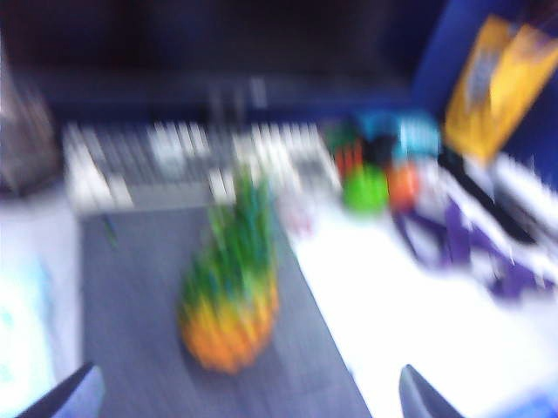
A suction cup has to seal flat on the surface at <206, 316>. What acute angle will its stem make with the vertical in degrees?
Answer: 73
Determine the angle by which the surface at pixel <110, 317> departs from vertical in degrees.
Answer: 88
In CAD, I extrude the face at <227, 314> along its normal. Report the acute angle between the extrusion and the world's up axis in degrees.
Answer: 72
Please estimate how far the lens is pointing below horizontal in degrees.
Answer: 40
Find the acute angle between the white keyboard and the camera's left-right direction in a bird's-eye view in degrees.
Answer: 22
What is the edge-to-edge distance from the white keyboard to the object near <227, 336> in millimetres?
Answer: 193
